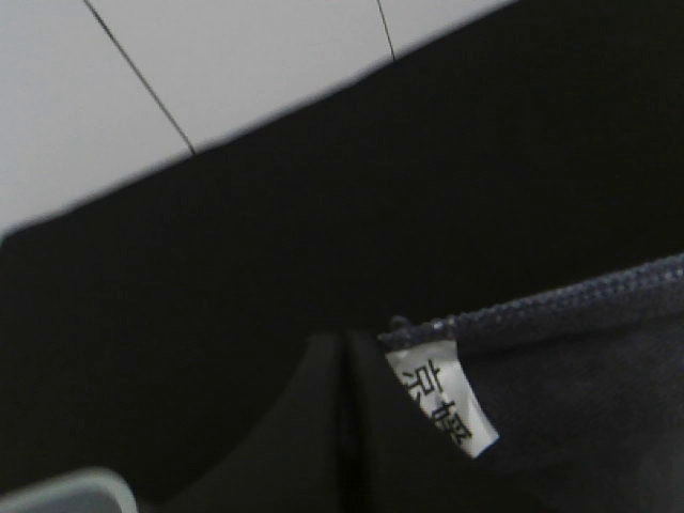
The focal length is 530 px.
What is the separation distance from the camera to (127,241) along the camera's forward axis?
66.8 centimetres

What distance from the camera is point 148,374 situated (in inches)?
20.36

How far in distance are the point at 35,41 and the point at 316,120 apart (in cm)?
33.0

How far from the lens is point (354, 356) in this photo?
0.103 m

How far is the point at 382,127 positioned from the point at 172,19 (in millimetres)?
270

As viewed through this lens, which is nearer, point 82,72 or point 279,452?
point 279,452

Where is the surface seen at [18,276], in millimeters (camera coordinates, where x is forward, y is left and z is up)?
(694, 419, -56)

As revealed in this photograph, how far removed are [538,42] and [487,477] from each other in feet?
2.255

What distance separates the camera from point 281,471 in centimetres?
6.7

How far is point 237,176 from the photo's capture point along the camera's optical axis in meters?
0.682

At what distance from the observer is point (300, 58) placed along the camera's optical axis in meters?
0.681

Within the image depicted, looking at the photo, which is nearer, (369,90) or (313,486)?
(313,486)

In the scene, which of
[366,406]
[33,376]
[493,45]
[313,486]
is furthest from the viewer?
[493,45]

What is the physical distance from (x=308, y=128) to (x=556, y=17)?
0.347m

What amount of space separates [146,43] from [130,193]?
0.219 meters

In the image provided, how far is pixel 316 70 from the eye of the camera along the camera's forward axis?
2.293ft

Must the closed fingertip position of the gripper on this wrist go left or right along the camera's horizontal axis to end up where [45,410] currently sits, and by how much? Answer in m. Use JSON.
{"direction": "left", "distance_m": 0.292}

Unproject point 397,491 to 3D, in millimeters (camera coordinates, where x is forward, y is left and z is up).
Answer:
(63, -7, -30)

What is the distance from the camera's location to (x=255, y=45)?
652 millimetres

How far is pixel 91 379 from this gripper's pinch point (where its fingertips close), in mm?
499

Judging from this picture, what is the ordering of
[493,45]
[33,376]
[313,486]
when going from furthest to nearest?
[493,45] → [33,376] → [313,486]

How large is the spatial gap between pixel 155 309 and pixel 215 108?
0.275 metres

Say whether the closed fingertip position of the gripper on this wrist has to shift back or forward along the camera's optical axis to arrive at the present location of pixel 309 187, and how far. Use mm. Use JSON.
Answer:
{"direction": "forward", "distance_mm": 499}

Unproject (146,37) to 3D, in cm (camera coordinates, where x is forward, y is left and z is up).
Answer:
(60.7, 22.0, 22.3)

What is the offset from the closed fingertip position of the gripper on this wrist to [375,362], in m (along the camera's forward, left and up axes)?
(-0.020, -0.007, 0.007)

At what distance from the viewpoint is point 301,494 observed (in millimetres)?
62
